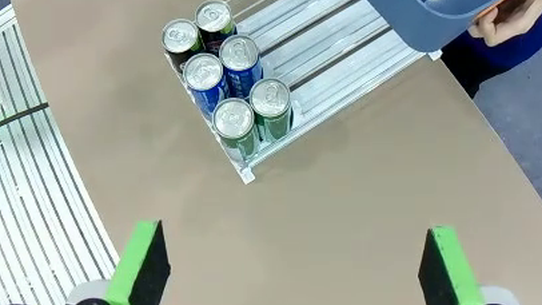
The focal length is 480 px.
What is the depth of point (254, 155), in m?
0.701
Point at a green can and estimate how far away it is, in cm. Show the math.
Position in the image: (231, 117)
Edge pixels: (217, 133), (254, 127)
Apparent span = sqrt((254 - 217)**2 + (133 - 127)**2) = 37 px
Physical span ~ 4.6 cm
Distance from the camera = focal length * physical span / apparent span = 480 * 4.6 / 37 = 59.7 cm
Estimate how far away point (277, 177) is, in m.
0.704
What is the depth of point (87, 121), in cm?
74.0
